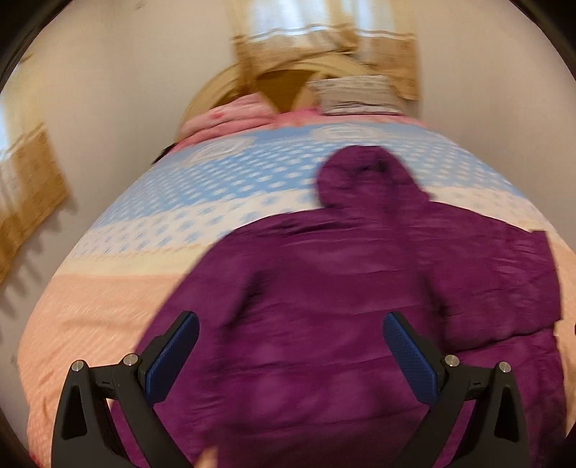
Q: In terms of depth, which comes first from the camera: the point at (256, 122) or the point at (122, 148)?
A: The point at (256, 122)
Q: From the camera's point of view, how much farther is the point at (215, 101) than the point at (234, 109)?
A: 0.287 m
Q: Roughly how much farther back than the point at (407, 254) is the point at (412, 153)?
A: 0.325 m
Q: Tell me the distance from the viewpoint to the point at (140, 206).
A: 0.591 m
Q: Could you tell me how far apart the point at (140, 206) and the point at (122, 148) really are?
A: 1.555 m
